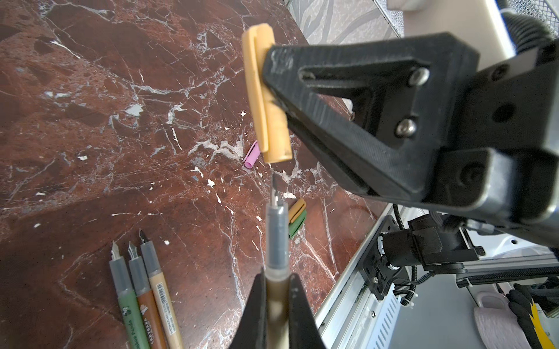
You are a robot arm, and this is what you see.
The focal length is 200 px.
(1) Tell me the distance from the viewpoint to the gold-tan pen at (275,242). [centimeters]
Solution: 8.1 cm.
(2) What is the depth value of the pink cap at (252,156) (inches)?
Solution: 12.1 in.
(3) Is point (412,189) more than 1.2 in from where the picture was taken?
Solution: Yes.
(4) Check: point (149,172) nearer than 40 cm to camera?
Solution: Yes.
